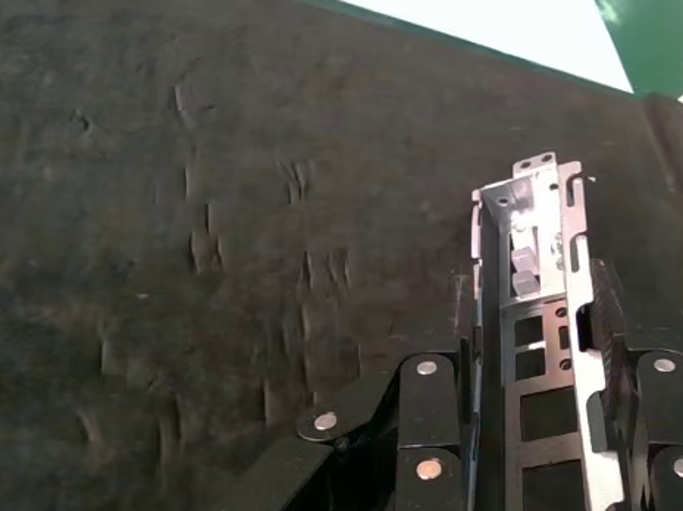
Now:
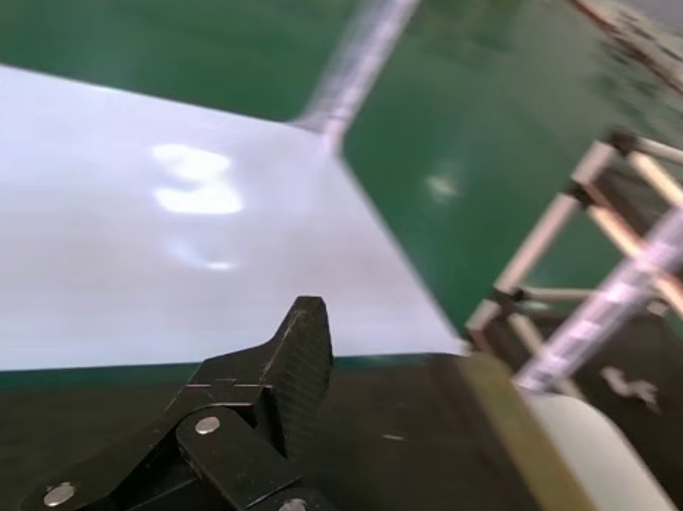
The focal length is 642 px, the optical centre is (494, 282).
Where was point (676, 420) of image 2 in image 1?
out of view
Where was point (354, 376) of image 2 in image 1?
[553, 88]
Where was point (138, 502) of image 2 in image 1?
on the gripper
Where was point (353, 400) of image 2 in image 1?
[547, 112]
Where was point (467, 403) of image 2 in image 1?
out of view
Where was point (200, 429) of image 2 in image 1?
on the gripper
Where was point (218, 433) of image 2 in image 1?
on the gripper
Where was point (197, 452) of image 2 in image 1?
on the gripper
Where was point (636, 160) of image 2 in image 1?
out of view
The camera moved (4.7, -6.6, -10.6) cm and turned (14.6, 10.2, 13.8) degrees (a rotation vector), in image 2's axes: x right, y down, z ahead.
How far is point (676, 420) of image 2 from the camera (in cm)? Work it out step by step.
Same point in image 1: out of view, so can't triangulate
Estimated depth ≈ 119.4 cm
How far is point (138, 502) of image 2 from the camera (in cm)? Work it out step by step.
Same point in image 1: it moves with the camera, so can't triangulate
Estimated depth ≈ 9.5 cm
